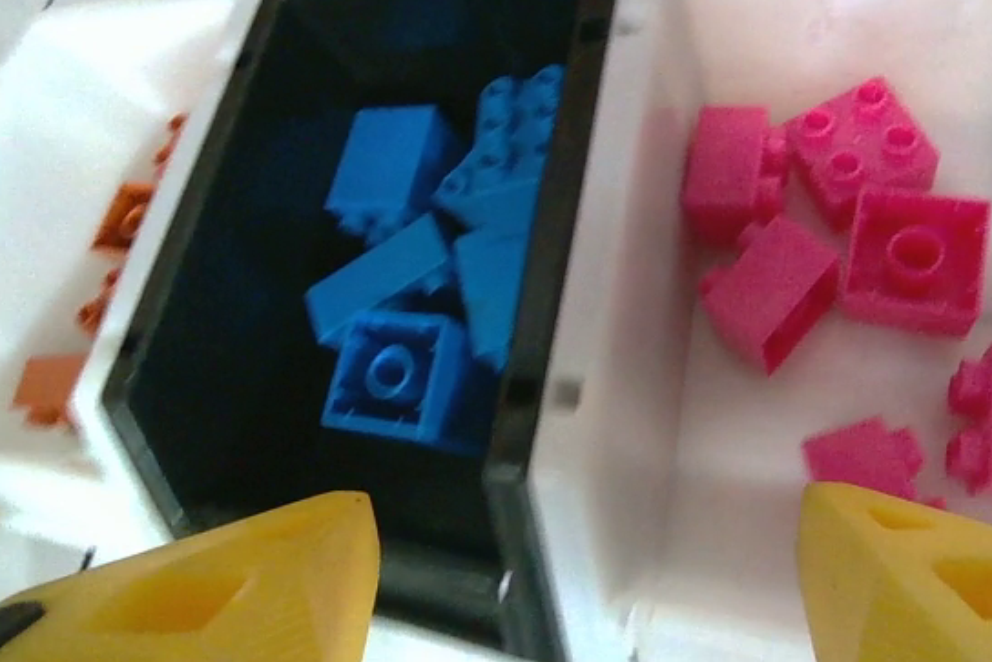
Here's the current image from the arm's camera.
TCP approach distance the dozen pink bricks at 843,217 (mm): 116
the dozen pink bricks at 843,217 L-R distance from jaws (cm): 7.4 right
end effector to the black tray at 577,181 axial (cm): 8.3
